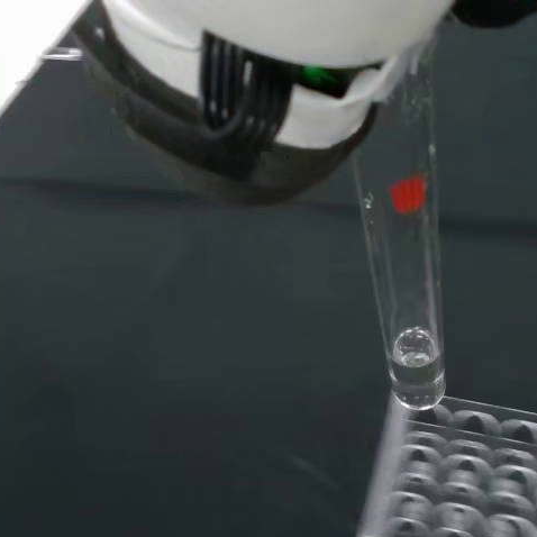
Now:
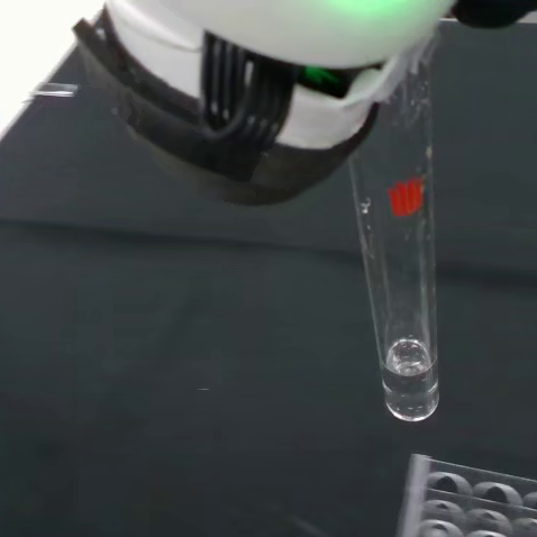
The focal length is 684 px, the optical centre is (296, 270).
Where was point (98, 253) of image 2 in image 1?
[102, 209]
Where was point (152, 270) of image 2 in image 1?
[153, 225]
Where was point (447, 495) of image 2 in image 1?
[430, 427]
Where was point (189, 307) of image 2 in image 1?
[189, 259]
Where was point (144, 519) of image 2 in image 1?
[144, 455]
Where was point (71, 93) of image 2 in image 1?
[76, 57]
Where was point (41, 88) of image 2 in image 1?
[48, 52]
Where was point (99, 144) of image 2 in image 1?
[103, 106]
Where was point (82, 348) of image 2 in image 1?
[86, 299]
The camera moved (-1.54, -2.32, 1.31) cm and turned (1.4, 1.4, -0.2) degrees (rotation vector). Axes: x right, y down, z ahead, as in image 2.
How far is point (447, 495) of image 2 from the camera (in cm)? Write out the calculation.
Same point in image 1: (430, 427)
Lens distortion: small
Without the rotation = (430, 427) rotated by (-1.4, -1.4, 0.2) degrees = (413, 444)
Disparity in y = 444 - 495 = -51 px
Pixels from centre = 444 - 270 = 174 px
Depth = (focal length × move down - pixels from centre × move ahead) / disparity = (684 × (-2.32) - 174 × 1.31) / (-51) = (-1586.88 - 227.94) / (-51) = -1814.82 / (-51) = 35.6 cm
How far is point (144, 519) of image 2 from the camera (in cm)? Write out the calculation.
Same point in image 1: (144, 455)
Lens distortion: small
Without the rotation = (144, 455) rotated by (-1.4, -1.4, 0.2) degrees = (125, 474)
Disparity in y = 474 - 519 = -45 px
Pixels from centre = 474 - 270 = 204 px
Depth = (focal length × move down - pixels from centre × move ahead) / disparity = (684 × (-2.32) - 204 × 1.31) / (-45) = (-1586.88 - 267.24) / (-45) = -1854.12 / (-45) = 41.2 cm
